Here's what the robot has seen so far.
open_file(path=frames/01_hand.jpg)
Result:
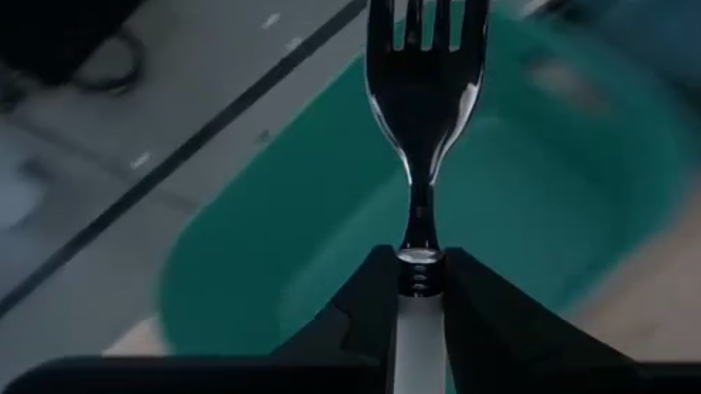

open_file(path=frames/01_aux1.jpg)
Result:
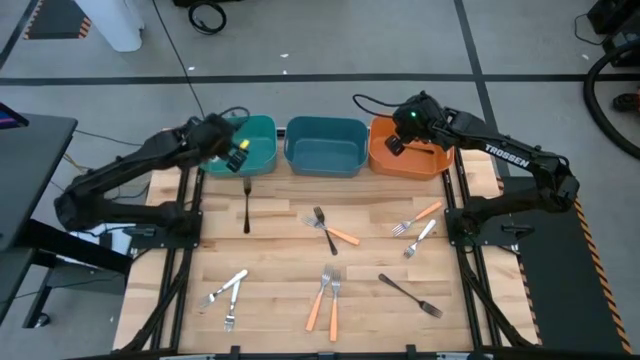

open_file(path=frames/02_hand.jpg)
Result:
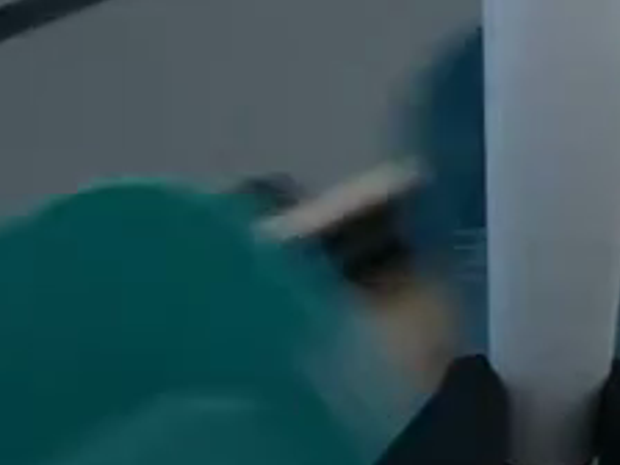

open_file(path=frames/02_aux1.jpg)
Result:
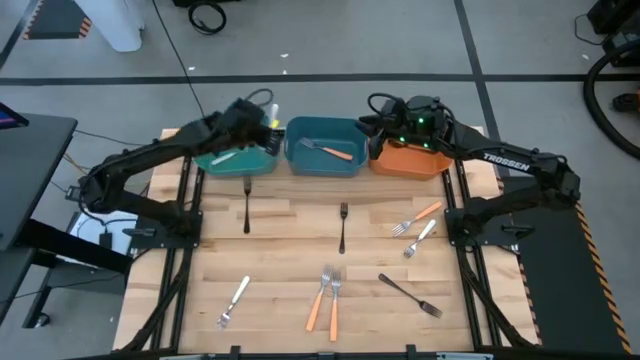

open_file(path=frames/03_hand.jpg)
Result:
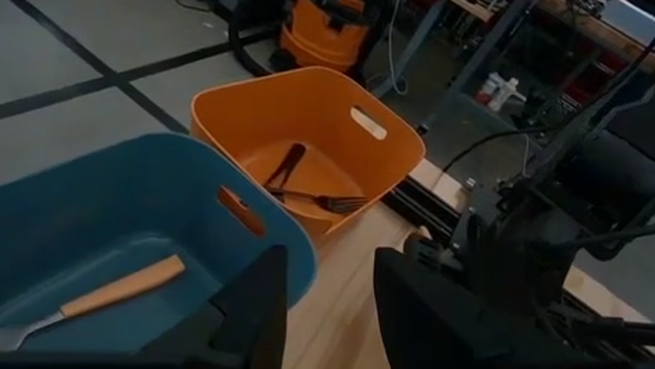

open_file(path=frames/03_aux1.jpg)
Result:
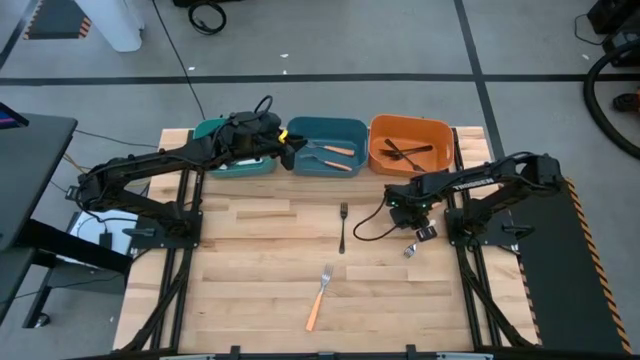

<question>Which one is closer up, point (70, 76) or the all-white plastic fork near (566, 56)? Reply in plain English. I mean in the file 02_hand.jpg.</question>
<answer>Closer: the all-white plastic fork near (566, 56)</answer>
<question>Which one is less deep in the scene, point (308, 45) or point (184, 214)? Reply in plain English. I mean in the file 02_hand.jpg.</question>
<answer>Point (184, 214).</answer>
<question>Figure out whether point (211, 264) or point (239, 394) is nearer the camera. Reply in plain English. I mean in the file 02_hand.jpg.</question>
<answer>The nearer one is point (211, 264).</answer>
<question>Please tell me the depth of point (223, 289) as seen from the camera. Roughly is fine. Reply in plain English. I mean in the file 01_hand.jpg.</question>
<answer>Around 31 centimeters.</answer>
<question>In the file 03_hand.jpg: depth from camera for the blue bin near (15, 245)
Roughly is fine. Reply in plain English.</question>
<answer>About 31 centimeters.</answer>
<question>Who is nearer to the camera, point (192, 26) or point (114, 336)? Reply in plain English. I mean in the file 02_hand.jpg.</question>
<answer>Point (114, 336), I think.</answer>
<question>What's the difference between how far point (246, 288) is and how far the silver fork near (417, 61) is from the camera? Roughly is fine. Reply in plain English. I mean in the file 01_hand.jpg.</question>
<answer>Around 22 centimeters, I think.</answer>
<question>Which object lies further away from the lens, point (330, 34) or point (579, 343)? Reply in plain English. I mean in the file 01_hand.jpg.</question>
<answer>My answer is point (330, 34).</answer>
